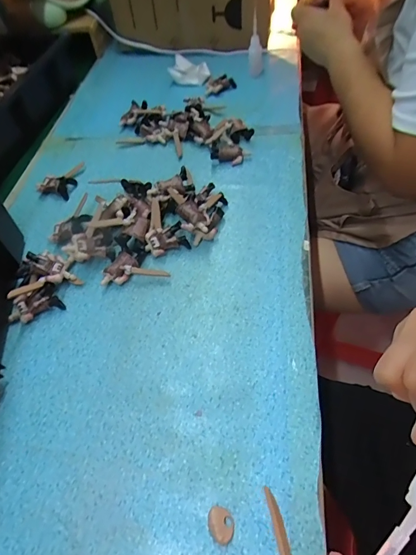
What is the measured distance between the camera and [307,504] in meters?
0.292

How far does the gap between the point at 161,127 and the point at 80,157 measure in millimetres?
137

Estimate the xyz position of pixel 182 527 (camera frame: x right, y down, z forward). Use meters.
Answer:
(-0.020, 0.195, 0.287)

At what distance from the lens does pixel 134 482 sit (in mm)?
311

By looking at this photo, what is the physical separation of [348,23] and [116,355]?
0.501 m

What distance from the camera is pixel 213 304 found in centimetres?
41.2

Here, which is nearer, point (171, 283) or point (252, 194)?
point (171, 283)

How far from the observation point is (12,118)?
62.1 cm

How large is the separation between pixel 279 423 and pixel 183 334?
12.9 cm

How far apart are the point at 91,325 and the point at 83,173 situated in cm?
26.9

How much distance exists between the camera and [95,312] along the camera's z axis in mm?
418

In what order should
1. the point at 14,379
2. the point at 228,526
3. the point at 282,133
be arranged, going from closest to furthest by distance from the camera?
the point at 228,526, the point at 14,379, the point at 282,133

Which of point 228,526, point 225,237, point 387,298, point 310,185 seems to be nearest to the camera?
point 228,526

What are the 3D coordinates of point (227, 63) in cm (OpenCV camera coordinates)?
(3.5, -38.0, 66.3)

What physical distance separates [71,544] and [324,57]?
66.6 cm

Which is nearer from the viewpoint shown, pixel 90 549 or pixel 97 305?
pixel 90 549

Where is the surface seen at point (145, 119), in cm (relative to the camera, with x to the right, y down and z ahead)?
(-10.3, -25.8, 60.8)

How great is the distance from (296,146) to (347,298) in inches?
12.09

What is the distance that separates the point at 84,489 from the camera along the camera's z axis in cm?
30.9

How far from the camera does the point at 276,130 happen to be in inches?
23.62

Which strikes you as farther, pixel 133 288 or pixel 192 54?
pixel 192 54

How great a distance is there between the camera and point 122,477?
1.030ft

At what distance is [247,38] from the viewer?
68.9cm
